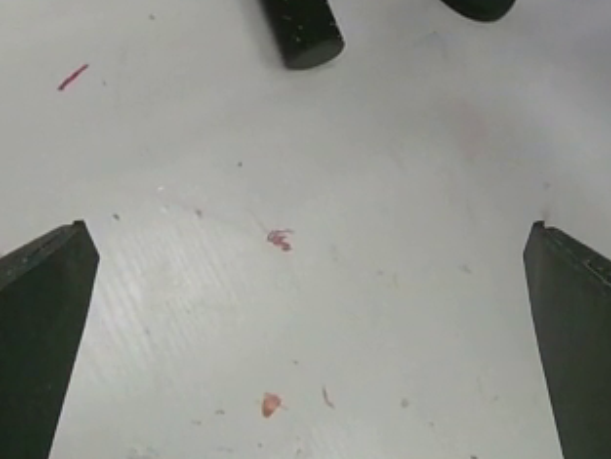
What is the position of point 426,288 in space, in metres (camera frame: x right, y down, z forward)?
(0.077, 0.036, 0.486)

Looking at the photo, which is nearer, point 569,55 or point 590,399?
point 590,399

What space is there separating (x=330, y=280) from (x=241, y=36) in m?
0.166

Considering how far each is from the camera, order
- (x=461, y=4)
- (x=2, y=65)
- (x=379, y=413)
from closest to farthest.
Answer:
(x=2, y=65)
(x=379, y=413)
(x=461, y=4)

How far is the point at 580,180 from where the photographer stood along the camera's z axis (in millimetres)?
607

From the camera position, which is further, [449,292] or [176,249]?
[449,292]

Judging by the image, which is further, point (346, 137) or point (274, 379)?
point (346, 137)

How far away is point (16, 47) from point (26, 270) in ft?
1.037

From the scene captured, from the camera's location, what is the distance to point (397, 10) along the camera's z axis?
0.569 meters

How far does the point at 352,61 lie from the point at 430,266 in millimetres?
152

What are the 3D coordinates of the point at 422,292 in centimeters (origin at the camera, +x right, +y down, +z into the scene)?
(7.4, 3.8, 48.2)

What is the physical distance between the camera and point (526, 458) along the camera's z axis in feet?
1.564

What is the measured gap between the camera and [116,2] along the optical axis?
1.456 feet

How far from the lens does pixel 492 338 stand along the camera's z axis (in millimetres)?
499

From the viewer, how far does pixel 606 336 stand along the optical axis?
0.345 feet

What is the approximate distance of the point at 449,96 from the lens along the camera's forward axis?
1.849 ft

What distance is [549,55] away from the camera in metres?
0.651

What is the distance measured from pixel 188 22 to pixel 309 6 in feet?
0.251

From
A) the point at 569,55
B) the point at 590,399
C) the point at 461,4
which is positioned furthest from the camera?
the point at 569,55

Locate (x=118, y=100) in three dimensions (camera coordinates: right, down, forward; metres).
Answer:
(-0.103, -0.072, 0.422)

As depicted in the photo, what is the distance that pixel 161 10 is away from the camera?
0.458m

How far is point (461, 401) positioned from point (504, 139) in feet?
0.697
